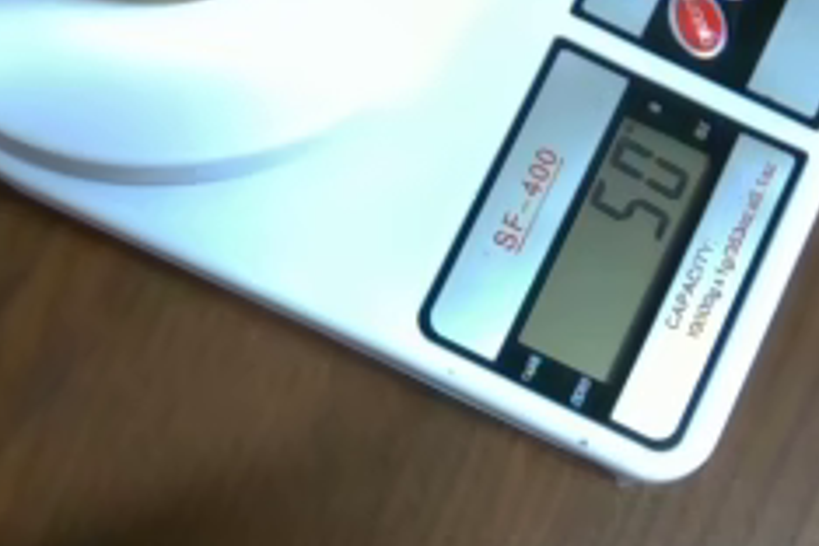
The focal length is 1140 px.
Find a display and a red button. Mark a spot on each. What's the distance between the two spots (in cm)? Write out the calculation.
Display: pixel (631, 211), depth ≈ 22.3 cm
Red button: pixel (694, 12), depth ≈ 23.1 cm
Gap in the image plane ≈ 4.4 cm
Depth gap = 23.1 - 22.3 = 0.8 cm
Distance = sqrt(gap in the image plane^2 + depth gap^2) = sqrt(4.4^2 + 0.8^2) = 4.5 cm
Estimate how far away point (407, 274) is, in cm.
22.1
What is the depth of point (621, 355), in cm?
21.8
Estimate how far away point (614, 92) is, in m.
0.23
